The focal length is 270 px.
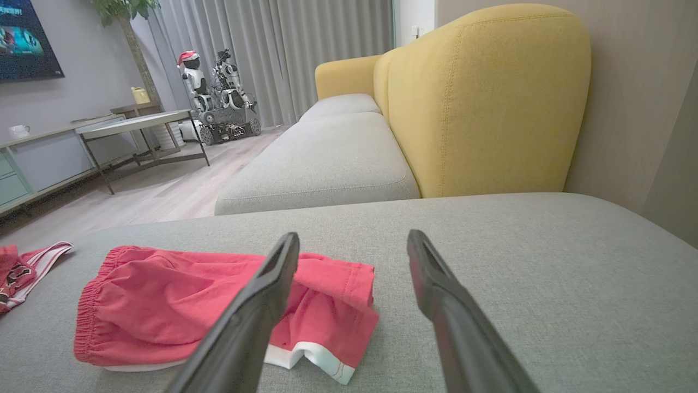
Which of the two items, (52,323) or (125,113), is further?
(125,113)

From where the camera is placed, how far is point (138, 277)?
10.08 inches

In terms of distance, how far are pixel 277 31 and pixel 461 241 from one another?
153.49 inches

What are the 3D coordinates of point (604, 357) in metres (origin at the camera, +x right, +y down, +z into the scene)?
(0.206, 0.112, 0.206)

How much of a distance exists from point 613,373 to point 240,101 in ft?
12.36

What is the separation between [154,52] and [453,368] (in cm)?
441.0

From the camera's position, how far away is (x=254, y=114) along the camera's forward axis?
11.132 ft

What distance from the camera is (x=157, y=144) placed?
2922mm

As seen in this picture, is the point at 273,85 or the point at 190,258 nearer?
the point at 190,258

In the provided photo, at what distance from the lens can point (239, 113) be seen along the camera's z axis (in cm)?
329.9

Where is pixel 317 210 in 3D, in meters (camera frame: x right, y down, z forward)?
(-0.059, -0.014, 0.497)

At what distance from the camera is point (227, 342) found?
64 mm

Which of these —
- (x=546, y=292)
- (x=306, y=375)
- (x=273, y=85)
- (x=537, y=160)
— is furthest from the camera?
(x=273, y=85)

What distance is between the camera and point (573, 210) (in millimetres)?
408

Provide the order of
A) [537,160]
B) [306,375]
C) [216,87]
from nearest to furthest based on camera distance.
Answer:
[306,375] → [537,160] → [216,87]

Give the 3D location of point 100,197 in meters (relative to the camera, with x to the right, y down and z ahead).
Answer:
(-1.871, -0.159, 1.955)

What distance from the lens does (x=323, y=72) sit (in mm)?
2763

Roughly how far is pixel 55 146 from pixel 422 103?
264.2cm

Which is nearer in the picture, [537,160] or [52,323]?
[52,323]

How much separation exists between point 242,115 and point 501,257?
11.820ft

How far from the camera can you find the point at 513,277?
0.29 metres

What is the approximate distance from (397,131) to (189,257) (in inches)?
37.82

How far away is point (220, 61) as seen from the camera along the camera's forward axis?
3.12 metres
